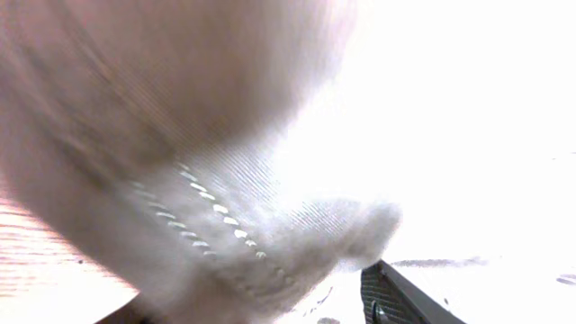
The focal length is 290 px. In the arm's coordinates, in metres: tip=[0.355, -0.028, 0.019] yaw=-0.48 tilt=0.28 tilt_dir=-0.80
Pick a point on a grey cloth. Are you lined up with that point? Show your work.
Grey cloth: pixel (157, 93)
Spot straight below the gripper: (265, 199)
Gap right in the picture ≈ -0.035 m
Gap up in the picture ≈ 0.047 m
Picture right, in the arm's axes = (cos(yaw), sin(yaw)) = (cos(-0.48), sin(-0.48)) = (0.887, -0.462)
Picture up, in the arm's axes = (-sin(yaw), cos(yaw)) = (0.462, 0.887)
Move = gap right · picture right + gap up · picture up = -0.035 · (0.887, -0.462) + 0.047 · (0.462, 0.887) = (-0.009, 0.058) m
Target = tip + move = (0.355, -0.028) + (-0.009, 0.058) = (0.346, 0.030) m
Distance to move = √((-0.009)² + 0.058²) = 0.059 m
Lined up (within 0.02 m)? 0.059 ≥ 0.02, so no
